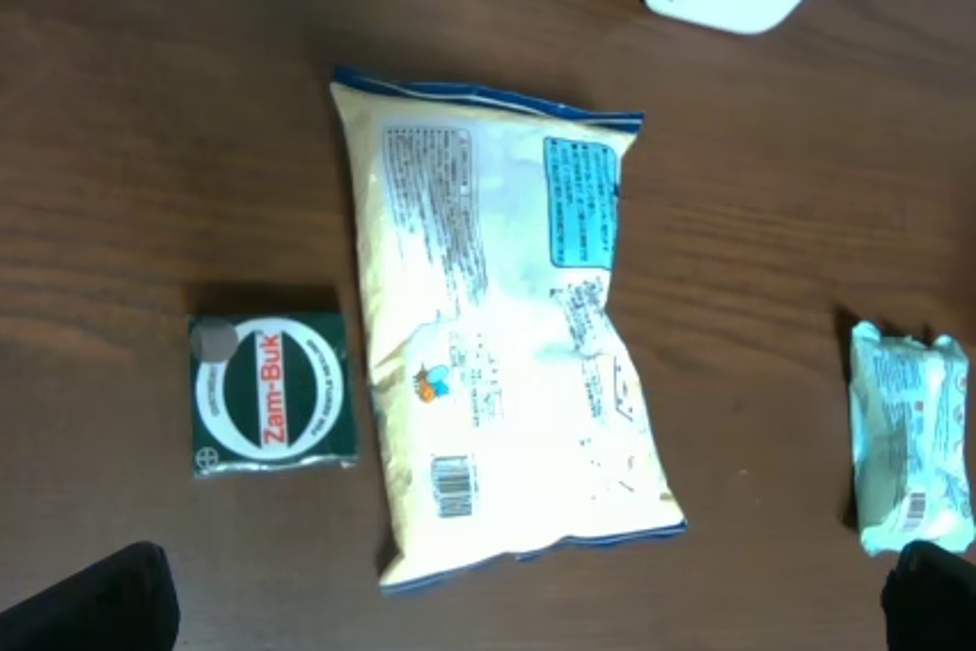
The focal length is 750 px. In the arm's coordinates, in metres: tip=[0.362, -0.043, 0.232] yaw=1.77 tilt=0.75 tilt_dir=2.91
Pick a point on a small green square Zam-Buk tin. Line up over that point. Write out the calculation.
Small green square Zam-Buk tin: pixel (271, 361)
Where the gripper would land: (316, 512)
Error right in the picture ~ -0.025 m
Error up in the picture ~ 0.059 m
Picture right, in the arm's axes = (cos(yaw), sin(yaw)) = (cos(1.77), sin(1.77)) = (-0.198, 0.980)
Picture up, in the arm's axes = (-sin(yaw), cos(yaw)) = (-0.980, -0.198)
Move = error right * picture right + error up * picture up = -0.025 * (-0.198, 0.980) + 0.059 * (-0.980, -0.198) = (-0.053, -0.036) m
Goal = tip + move = (0.362, -0.043) + (-0.053, -0.036) = (0.309, -0.079) m
Distance to move = sqrt((-0.053)**2 + (-0.036)**2) = 0.064 m
Lined up to begin with (within 0.02 m)? 0.064 >= 0.02, so no
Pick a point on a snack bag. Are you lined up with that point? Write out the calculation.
Snack bag: pixel (521, 459)
Where the gripper would land: (316, 512)
Error right in the picture ~ 0.075 m
Error up in the picture ~ 0.023 m
Picture right, in the arm's axes = (cos(yaw), sin(yaw)) = (cos(1.77), sin(1.77)) = (-0.198, 0.980)
Picture up, in the arm's axes = (-sin(yaw), cos(yaw)) = (-0.980, -0.198)
Move = error right * picture right + error up * picture up = 0.075 * (-0.198, 0.980) + 0.023 * (-0.980, -0.198) = (-0.037, 0.069) m
Goal = tip + move = (0.362, -0.043) + (-0.037, 0.069) = (0.325, 0.026) m
Distance to move = sqrt((-0.037)**2 + 0.069**2) = 0.078 m
Lined up (within 0.02 m)? 0.078 >= 0.02, so no
